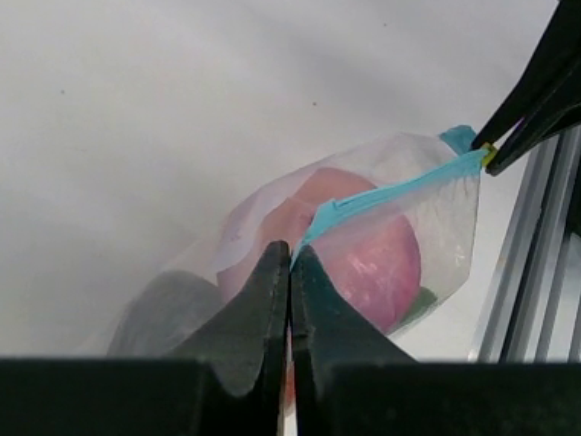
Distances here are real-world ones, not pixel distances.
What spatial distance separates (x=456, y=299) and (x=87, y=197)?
28.4 cm

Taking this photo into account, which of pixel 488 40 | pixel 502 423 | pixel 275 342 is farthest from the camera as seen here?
pixel 488 40

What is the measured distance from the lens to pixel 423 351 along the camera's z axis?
0.44m

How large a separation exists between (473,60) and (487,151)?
1.195 ft

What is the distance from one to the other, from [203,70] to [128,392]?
1.503 feet

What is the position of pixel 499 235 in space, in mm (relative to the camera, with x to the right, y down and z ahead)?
(180, 15, 510)

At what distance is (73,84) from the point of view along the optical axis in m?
0.42

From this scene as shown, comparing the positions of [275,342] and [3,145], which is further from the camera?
[3,145]

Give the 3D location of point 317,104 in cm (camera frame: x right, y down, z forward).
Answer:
(2.3, -9.6, 49.8)

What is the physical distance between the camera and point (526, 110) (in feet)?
0.85

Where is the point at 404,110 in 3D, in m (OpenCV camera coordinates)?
(0.104, -0.098, 0.532)

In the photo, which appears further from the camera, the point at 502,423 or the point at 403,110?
the point at 403,110

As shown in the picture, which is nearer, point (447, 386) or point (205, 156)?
point (447, 386)

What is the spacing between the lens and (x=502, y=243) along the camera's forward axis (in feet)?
1.67

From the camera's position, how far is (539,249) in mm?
523

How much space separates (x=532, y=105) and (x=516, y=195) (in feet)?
0.98

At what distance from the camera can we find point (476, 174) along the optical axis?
27.2 cm

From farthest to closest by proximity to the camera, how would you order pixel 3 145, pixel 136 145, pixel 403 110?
pixel 403 110
pixel 136 145
pixel 3 145

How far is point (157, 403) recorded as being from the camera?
3.2cm

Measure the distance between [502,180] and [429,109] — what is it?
0.09 m

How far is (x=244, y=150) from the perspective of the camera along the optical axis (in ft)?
1.49

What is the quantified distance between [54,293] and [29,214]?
5.4cm

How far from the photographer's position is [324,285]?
0.11 meters
